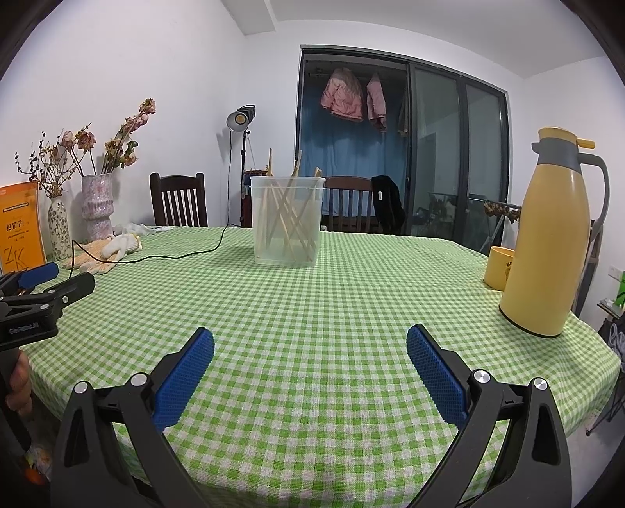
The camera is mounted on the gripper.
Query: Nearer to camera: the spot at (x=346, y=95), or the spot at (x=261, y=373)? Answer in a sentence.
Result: When the spot at (x=346, y=95) and the spot at (x=261, y=373) are compared by distance to the camera, the closer is the spot at (x=261, y=373).
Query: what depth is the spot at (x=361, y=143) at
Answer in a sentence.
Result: From the viewpoint of this photo, the spot at (x=361, y=143) is 301.0 centimetres away.
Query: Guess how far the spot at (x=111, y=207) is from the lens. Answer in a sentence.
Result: As far as I can tell, the spot at (x=111, y=207) is 61.5 centimetres from the camera.
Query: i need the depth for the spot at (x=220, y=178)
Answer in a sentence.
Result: Measured from the camera, the spot at (x=220, y=178) is 182.2 centimetres away.
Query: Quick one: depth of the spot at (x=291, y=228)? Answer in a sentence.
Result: From the viewpoint of this photo, the spot at (x=291, y=228) is 46.0 centimetres away.
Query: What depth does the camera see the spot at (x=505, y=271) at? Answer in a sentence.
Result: The spot at (x=505, y=271) lies at roughly 36.3 centimetres from the camera.
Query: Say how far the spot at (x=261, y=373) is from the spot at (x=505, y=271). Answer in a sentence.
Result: The spot at (x=505, y=271) lies at a distance from the spot at (x=261, y=373) of about 47.0 centimetres.
